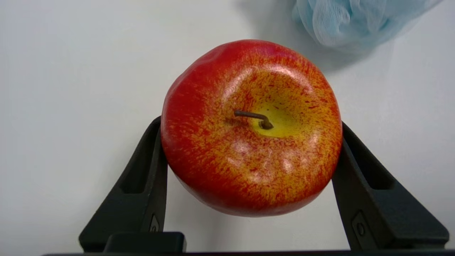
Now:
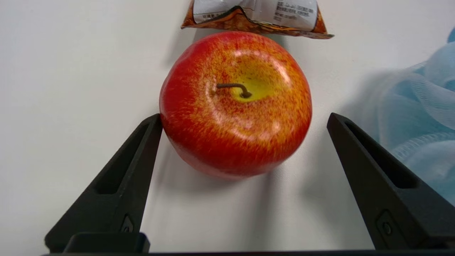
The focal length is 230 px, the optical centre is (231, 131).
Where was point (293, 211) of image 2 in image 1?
[231, 21]
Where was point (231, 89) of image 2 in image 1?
moved
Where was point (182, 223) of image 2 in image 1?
[151, 12]
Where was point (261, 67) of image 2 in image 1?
moved
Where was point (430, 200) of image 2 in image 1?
on the gripper
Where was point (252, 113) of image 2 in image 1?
moved
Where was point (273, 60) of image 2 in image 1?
moved
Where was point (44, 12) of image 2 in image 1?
out of view
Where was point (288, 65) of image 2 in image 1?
moved
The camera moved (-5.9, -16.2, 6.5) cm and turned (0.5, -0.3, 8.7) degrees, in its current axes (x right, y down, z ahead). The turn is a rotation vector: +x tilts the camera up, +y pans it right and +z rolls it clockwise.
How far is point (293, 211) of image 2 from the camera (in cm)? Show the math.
Match in image 1: (231, 21)
Lens distortion: small
Without the rotation = (231, 21) rotated by (-0.5, 0.3, -8.7) degrees = (216, 25)
Parallax in y = 25 - 211 = -186 px
Pixels from centre = 25 - 131 = -106 px
Depth = (focal length · move down - pixels from centre · move ahead) / parallax = (230 · (-16.2) - (-106) · 6.5) / (-186) = (-3726 - (-689)) / (-186) = -3037 / (-186) = 16.3 cm
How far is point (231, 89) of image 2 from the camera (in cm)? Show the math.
Match in image 1: it moved, so can't triangulate
Depth by eye ≈ 10.5 cm
